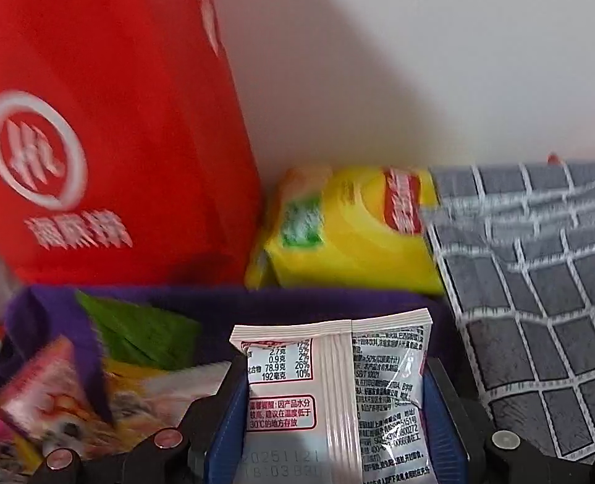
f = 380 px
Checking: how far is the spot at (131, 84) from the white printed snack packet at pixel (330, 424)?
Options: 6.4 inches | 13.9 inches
6.4 inches
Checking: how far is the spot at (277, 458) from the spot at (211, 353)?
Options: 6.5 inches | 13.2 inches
6.5 inches
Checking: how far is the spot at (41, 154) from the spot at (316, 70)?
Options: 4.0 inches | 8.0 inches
8.0 inches
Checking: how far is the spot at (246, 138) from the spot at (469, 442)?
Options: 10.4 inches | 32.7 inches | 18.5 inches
10.4 inches
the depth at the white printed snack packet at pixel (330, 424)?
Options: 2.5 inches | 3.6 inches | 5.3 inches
3.6 inches
